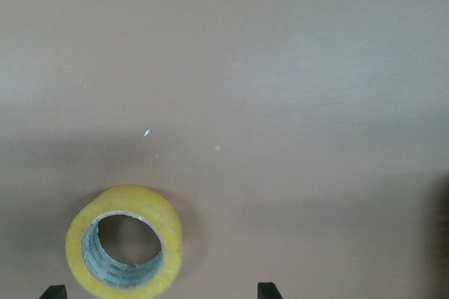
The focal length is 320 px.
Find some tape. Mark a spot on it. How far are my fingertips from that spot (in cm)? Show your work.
Where the fingertips would meet: pixel (163, 289), depth ≈ 16.4 cm
Tape: pixel (122, 283), depth ≈ 31.2 cm
Forward = object depth − fingertip depth = 31.2 − 16.4 = 14.8 cm
Right of the fingertips ≈ -5.0 cm
Down from the fingertips ≈ 4.9 cm
Straight-line distance = √(forward² + right² + down²) = √(14.8² + (-5.0)² + 4.9²) = 16.4 cm
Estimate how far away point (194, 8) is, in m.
0.30
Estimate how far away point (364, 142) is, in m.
0.32
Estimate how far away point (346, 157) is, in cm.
32.3
